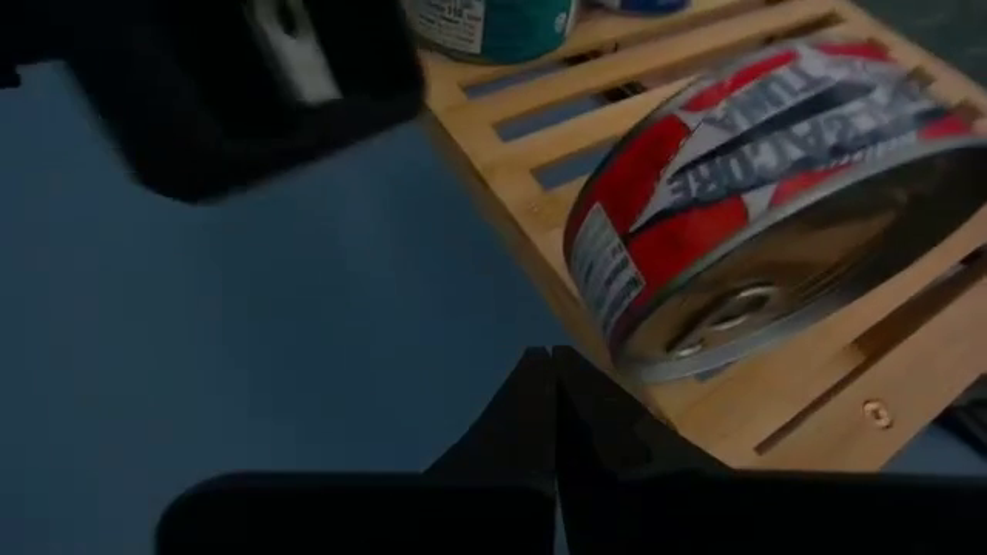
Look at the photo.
gripper to the on-edge red can: go left or go right?
=> Pretty sure it's right.
